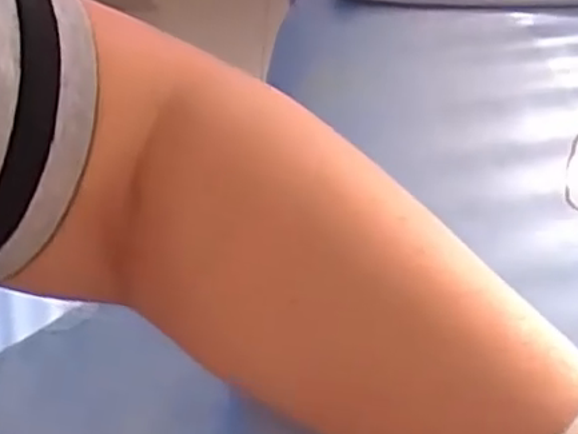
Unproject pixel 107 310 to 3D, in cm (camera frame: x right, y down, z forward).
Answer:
(-11.7, 6.4, 52.2)

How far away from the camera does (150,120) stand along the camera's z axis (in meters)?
0.239

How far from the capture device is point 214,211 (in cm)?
22.8

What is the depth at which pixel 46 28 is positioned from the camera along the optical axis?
0.235 meters

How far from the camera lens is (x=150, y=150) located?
0.778 ft

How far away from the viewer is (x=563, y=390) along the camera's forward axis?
0.653ft

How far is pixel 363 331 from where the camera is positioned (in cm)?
21.3

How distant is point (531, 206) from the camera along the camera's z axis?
335 mm

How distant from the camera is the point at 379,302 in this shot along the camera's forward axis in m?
0.212

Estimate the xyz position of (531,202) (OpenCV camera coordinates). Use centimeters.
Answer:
(11.2, -0.7, 33.8)

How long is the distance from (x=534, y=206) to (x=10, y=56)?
0.217m

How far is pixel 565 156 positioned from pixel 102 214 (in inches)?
8.80

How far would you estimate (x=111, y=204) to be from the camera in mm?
238

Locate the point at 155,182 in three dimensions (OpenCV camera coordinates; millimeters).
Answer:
(-37, -9, 234)
